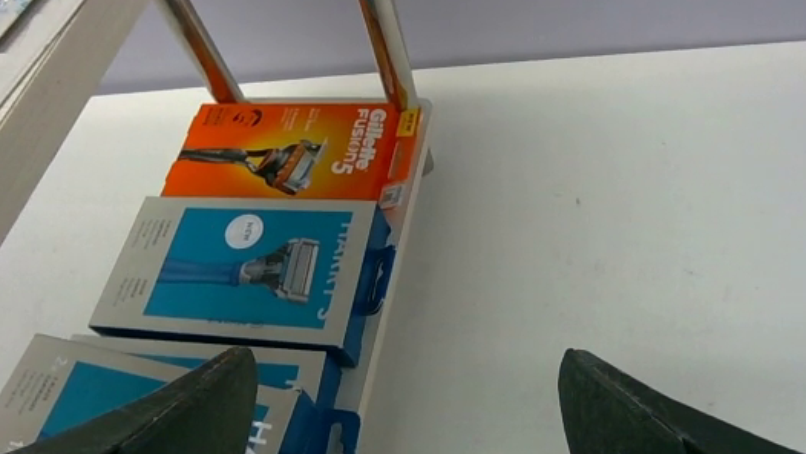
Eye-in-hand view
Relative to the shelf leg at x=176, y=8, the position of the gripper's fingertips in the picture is lower.
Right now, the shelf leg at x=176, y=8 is 40.0 cm from the gripper tips.
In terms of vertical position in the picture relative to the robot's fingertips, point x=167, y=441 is further down.
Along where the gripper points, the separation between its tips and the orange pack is 30.0 cm.
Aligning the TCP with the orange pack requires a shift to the left.
